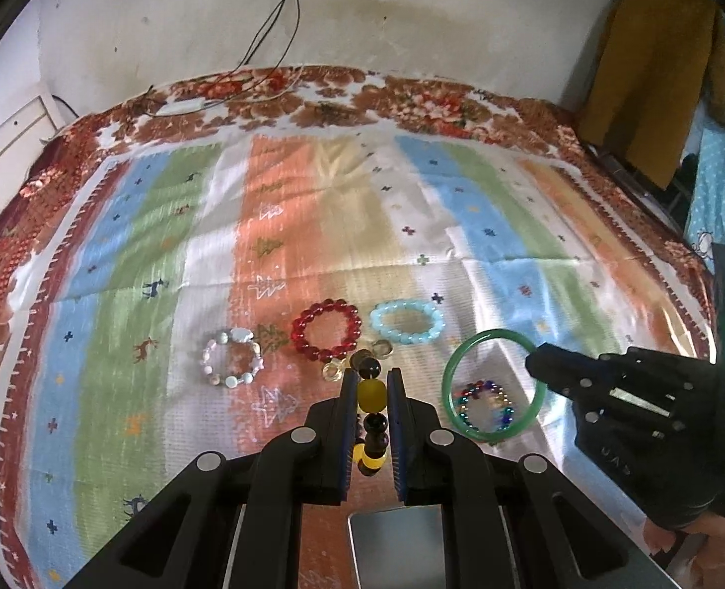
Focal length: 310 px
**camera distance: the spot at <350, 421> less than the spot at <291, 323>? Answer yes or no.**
yes

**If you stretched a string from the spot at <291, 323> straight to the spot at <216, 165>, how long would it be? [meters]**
0.369 m

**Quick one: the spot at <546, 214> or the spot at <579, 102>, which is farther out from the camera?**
the spot at <579, 102>

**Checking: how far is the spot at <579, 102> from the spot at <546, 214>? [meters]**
1.011 m

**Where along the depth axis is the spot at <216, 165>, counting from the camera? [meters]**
0.476 m

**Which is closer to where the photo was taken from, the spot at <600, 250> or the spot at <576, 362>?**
the spot at <576, 362>

